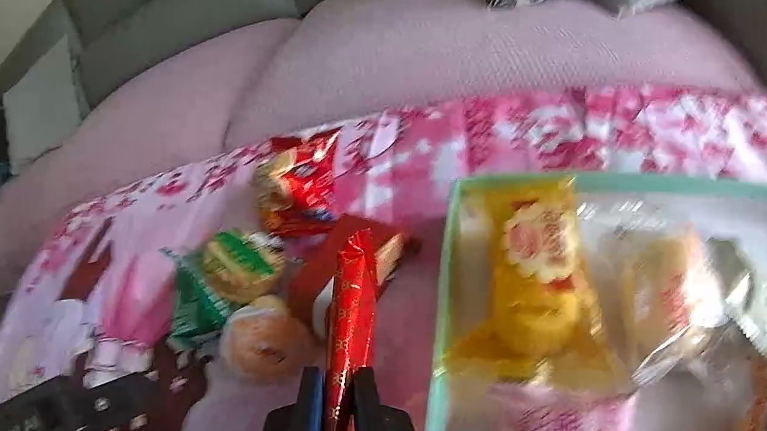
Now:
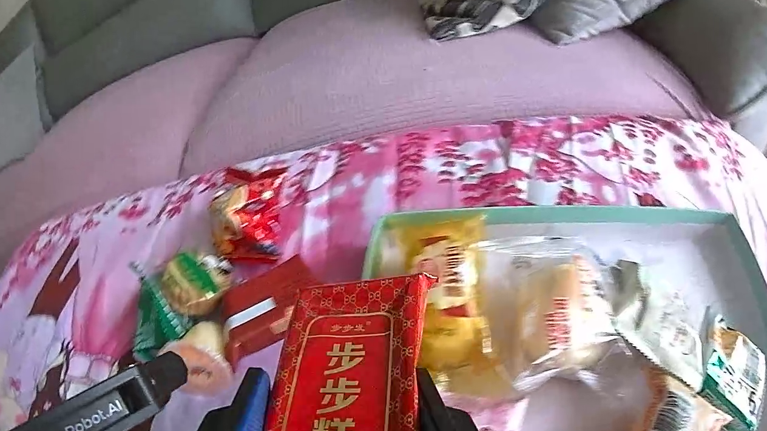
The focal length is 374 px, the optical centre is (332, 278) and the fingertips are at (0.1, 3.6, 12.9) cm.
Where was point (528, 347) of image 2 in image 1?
[643, 331]
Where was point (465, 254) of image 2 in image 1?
[564, 219]
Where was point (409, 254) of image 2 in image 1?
[498, 220]
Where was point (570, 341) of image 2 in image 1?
[689, 324]
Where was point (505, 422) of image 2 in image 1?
[619, 422]
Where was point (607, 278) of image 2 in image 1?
[711, 255]
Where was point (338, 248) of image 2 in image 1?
[406, 219]
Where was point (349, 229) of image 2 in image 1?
[417, 198]
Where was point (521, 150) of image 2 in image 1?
[596, 118]
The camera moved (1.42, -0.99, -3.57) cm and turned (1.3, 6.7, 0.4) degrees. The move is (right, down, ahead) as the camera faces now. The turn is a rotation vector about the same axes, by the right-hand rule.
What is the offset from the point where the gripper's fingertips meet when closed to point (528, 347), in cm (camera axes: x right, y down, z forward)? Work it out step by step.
In image 1: (643, 331)
Lens distortion: too large to triangulate
Estimated depth ≈ 14.8 cm
Right of the camera ≈ 8.7 cm
Down from the camera ≈ 3.1 cm
From the fingertips = (right, down, depth) - fingertips = (8.7, 3.1, 14.8) - (0.1, 3.6, 12.9) = (8.6, -0.5, 1.9) cm
Would closing now pinch that exact spot? no
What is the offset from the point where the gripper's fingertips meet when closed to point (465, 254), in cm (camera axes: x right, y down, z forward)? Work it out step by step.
In image 1: (564, 219)
Lens distortion: too large to triangulate
Estimated depth ≈ 18.2 cm
Right of the camera ≈ 6.7 cm
Down from the camera ≈ -1.2 cm
From the fingertips = (right, down, depth) - fingertips = (6.7, -1.2, 18.2) - (0.1, 3.6, 12.9) = (6.6, -4.8, 5.3) cm
Would closing now pinch that exact spot? no
